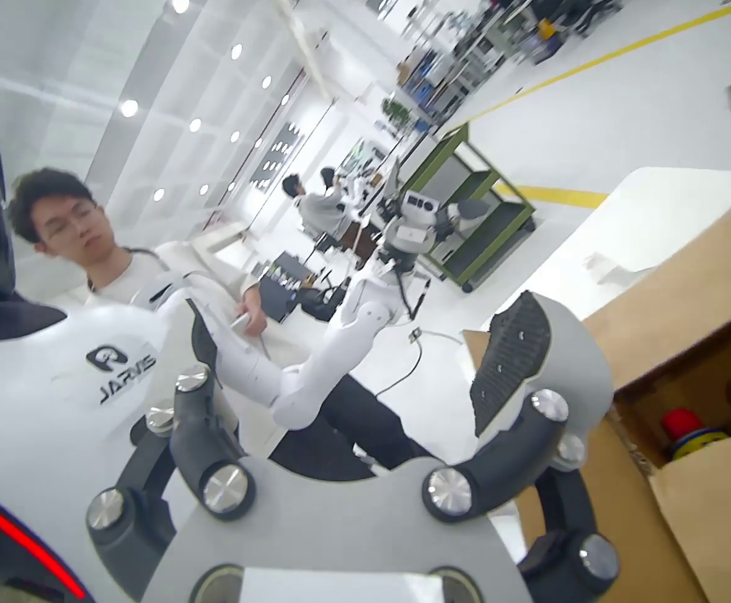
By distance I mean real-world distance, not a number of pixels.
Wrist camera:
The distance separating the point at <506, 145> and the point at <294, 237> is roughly 4.06 meters.
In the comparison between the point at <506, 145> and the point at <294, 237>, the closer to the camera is the point at <506, 145>.
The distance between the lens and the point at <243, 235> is 5.76 meters.
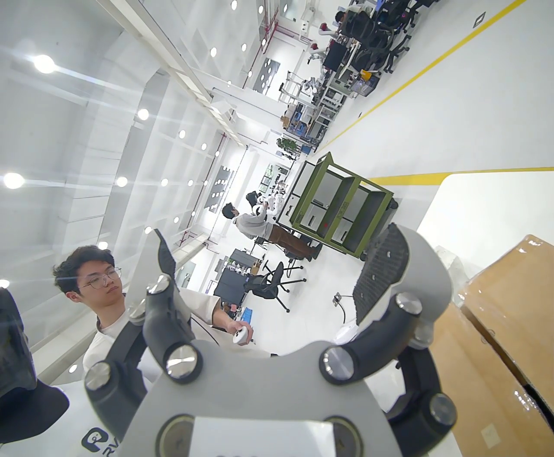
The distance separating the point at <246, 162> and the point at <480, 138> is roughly 5.35 meters.
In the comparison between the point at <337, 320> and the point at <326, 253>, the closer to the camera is the point at <337, 320>.
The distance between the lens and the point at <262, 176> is 6.00 meters.
